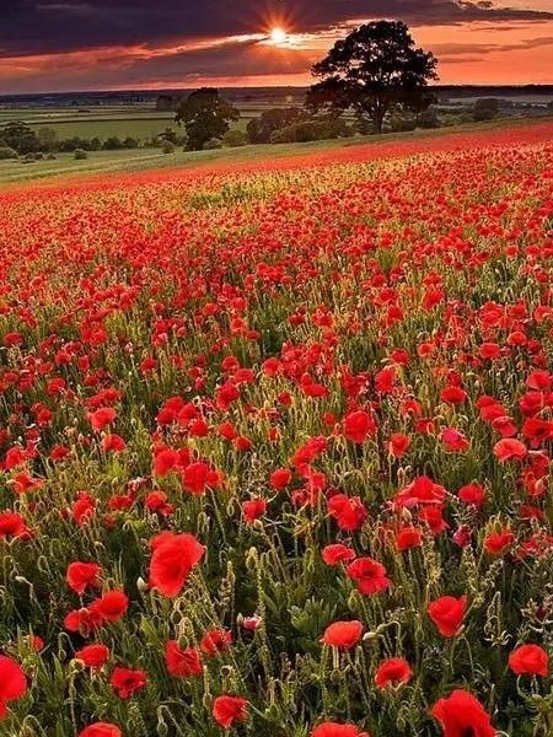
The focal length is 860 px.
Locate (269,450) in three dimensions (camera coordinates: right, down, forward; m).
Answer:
(-0.03, 0.41, 4.34)

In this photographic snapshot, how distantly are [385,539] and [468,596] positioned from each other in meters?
0.35

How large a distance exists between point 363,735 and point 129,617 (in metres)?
1.61

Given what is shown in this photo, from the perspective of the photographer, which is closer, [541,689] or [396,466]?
[541,689]

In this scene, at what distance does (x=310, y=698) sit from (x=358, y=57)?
214ft

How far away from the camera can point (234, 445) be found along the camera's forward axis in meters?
4.17

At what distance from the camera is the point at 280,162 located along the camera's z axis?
30.8 meters

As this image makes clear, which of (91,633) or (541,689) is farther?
(91,633)

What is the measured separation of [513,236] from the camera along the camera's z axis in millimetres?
7105

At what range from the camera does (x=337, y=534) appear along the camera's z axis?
141 inches

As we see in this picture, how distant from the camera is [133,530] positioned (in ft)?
12.1

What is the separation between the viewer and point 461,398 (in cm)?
353

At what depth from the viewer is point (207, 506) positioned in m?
3.98

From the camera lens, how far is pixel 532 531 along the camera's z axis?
3107 mm

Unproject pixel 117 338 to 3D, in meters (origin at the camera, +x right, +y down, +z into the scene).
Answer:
(-1.26, -0.24, 6.79)

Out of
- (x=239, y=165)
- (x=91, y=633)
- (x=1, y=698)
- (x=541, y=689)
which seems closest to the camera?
(x=1, y=698)

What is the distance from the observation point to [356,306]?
20.3 feet

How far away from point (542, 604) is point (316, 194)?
45.2 ft

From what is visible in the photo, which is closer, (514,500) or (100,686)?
(100,686)

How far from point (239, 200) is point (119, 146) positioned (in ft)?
214

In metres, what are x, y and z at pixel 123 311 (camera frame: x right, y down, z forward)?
(-1.41, -0.53, 7.95)

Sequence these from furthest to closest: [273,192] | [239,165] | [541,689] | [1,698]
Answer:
1. [239,165]
2. [273,192]
3. [541,689]
4. [1,698]

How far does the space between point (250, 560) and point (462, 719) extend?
1418 mm
